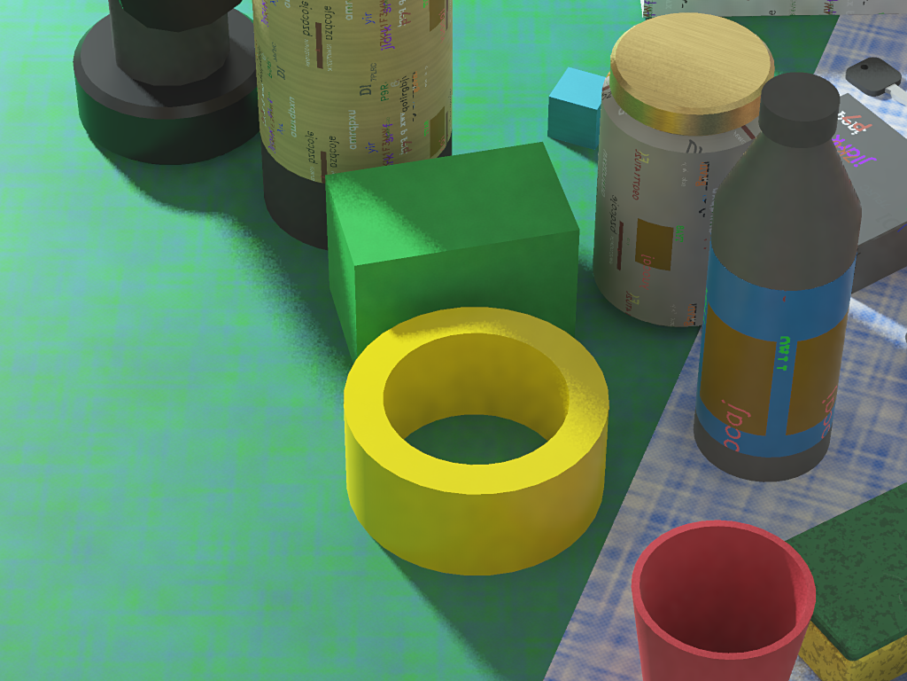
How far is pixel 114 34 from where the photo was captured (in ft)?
4.143

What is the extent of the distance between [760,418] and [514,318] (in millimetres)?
112

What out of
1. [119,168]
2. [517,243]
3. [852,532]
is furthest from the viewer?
[119,168]

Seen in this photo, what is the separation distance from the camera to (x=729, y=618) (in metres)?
1.033

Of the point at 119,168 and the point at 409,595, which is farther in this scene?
the point at 119,168

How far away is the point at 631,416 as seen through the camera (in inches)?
45.60

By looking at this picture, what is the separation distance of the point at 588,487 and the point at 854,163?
0.237 m

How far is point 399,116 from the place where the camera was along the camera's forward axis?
3.888 feet

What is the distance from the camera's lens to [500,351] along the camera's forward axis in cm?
113.1

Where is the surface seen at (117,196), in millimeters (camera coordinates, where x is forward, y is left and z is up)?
(1262, 157, 67)

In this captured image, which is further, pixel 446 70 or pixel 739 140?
pixel 446 70

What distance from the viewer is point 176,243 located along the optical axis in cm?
123.8

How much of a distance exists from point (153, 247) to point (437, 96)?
0.495 feet

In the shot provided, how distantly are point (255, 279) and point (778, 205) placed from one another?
0.283 m

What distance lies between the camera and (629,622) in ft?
3.525

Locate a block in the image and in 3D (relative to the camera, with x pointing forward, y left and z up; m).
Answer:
[451, 240], at (1.140, 0.001, 0.042)

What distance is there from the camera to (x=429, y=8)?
115.8 cm

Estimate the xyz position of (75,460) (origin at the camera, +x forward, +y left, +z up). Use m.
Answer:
(1.138, 0.159, -0.051)
